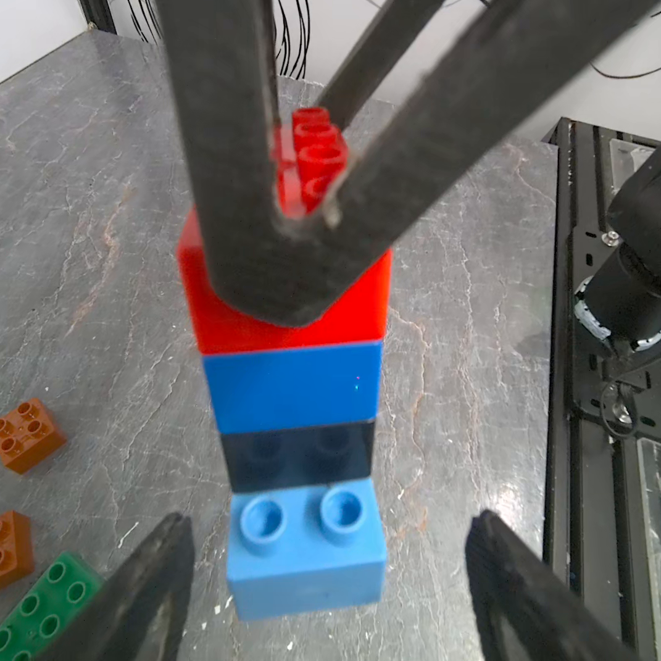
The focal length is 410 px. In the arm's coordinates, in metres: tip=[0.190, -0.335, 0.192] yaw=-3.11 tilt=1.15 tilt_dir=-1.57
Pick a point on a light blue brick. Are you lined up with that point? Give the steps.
Light blue brick: at (303, 554)
Where the gripper would land if lowered vertically: (327, 529)
Error right in the picture ≈ -0.005 m
Error up in the picture ≈ -0.007 m
Picture right, in the arm's axes = (cos(yaw), sin(yaw)) = (cos(-3.11), sin(-3.11)) = (-1.000, -0.032)
Picture up, in the arm's axes = (-sin(yaw), cos(yaw)) = (0.032, -1.000)
Move = error right × picture right + error up × picture up = -0.005 × (-1.000, -0.032) + (-0.007) × (0.032, -1.000) = (0.005, 0.007) m
New position = tip + move = (0.190, -0.335) + (0.005, 0.007) = (0.195, -0.328) m
Distance to move = √(0.005² + 0.007²) = 0.009 m
Lined up (within 0.02 m)? 0.009 < 0.02, so yes
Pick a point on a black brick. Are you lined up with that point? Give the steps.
Black brick: at (297, 454)
Where the gripper would land if lowered vertically: (327, 529)
Error right in the picture ≈ -0.007 m
Error up in the picture ≈ 0.008 m
Picture right, in the arm's axes = (cos(yaw), sin(yaw)) = (cos(-3.11), sin(-3.11)) = (-1.000, -0.032)
Picture up, in the arm's axes = (-sin(yaw), cos(yaw)) = (0.032, -1.000)
Move = error right × picture right + error up × picture up = -0.007 × (-1.000, -0.032) + 0.008 × (0.032, -1.000) = (0.007, -0.008) m
New position = tip + move = (0.190, -0.335) + (0.007, -0.008) = (0.197, -0.343) m
Distance to move = √(0.007² + (-0.008)²) = 0.011 m
Lined up (within 0.02 m)? 0.011 < 0.02, so yes
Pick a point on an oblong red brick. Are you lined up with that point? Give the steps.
Oblong red brick: at (357, 311)
Where the gripper would land if lowered vertically: (327, 529)
Error right in the picture ≈ 0.003 m
Error up in the picture ≈ 0.019 m
Picture right, in the arm's axes = (cos(yaw), sin(yaw)) = (cos(-3.11), sin(-3.11)) = (-1.000, -0.032)
Picture up, in the arm's axes = (-sin(yaw), cos(yaw)) = (0.032, -1.000)
Move = error right × picture right + error up × picture up = 0.003 × (-1.000, -0.032) + 0.019 × (0.032, -1.000) = (-0.002, -0.019) m
New position = tip + move = (0.190, -0.335) + (-0.002, -0.019) = (0.188, -0.354) m
Distance to move = √((-0.002)² + (-0.019)²) = 0.019 m
Lined up (within 0.02 m)? 0.019 < 0.02, so yes
